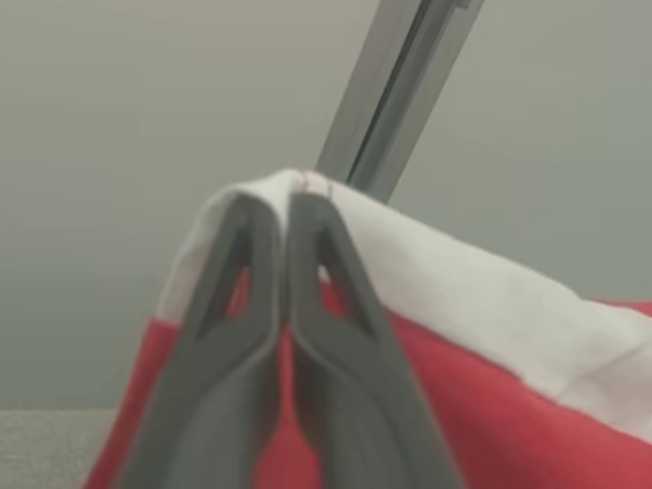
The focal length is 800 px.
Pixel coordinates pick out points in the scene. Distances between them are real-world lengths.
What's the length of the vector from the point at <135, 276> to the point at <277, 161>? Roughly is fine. About 12 centimetres.
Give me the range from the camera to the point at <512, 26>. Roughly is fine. About 51 centimetres.
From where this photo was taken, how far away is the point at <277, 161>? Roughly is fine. About 51 centimetres.
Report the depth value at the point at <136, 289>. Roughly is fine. About 54 centimetres.
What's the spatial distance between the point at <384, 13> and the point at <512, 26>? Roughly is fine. About 10 centimetres.
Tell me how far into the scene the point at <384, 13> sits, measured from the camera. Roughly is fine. About 47 centimetres.
